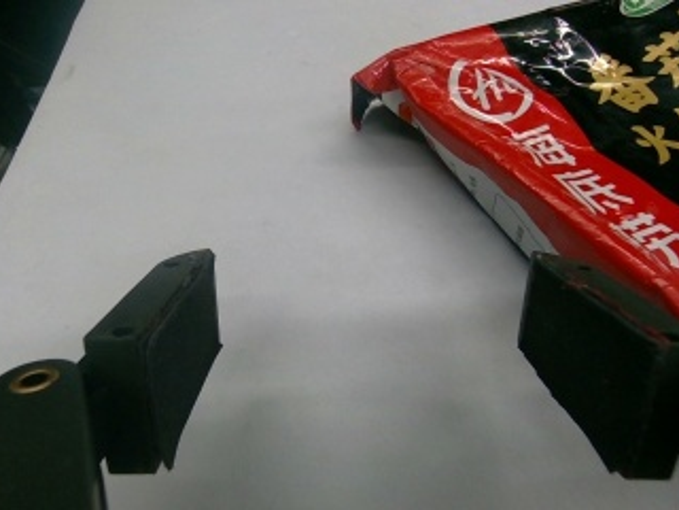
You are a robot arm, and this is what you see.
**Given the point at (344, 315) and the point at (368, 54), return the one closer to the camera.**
The point at (344, 315).

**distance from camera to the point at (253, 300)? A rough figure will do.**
Approximately 0.14m.

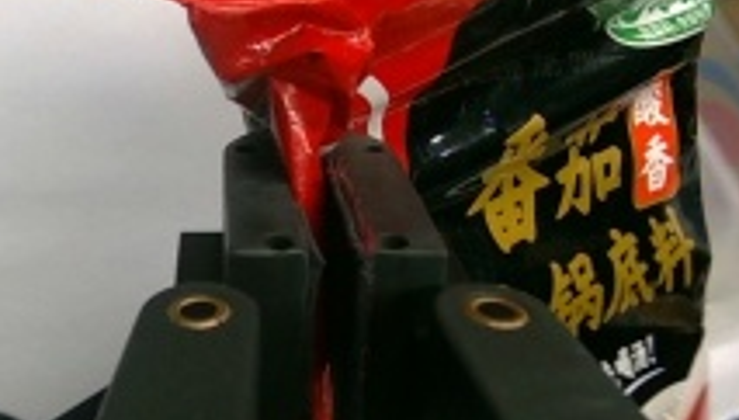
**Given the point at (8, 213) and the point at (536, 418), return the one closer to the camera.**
The point at (536, 418).

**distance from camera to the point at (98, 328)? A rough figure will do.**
Approximately 0.19m.

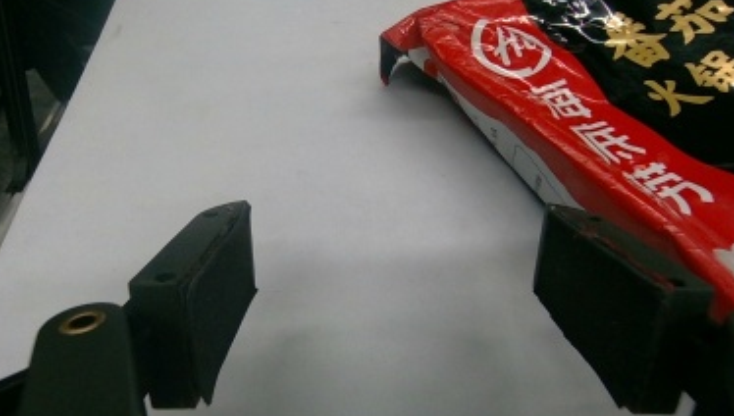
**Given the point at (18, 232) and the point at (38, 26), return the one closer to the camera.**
The point at (18, 232).

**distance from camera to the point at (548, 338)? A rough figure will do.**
Approximately 0.12m.

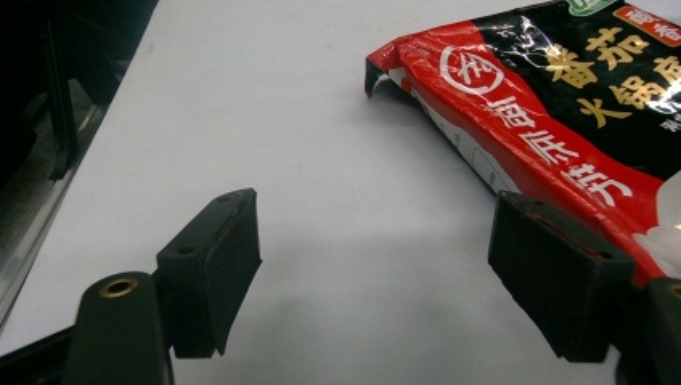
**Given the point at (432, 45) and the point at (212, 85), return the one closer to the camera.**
The point at (432, 45).

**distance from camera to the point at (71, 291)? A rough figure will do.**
Approximately 0.12m.

